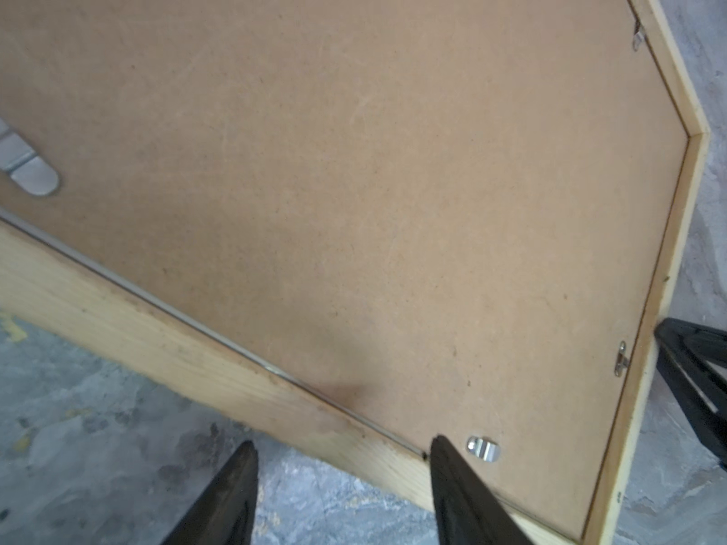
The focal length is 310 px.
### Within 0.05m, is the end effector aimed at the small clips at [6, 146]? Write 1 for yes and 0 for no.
0

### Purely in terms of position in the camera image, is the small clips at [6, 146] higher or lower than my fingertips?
higher

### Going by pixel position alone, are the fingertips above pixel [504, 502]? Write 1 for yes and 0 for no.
1

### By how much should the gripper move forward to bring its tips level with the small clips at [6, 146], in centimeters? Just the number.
2

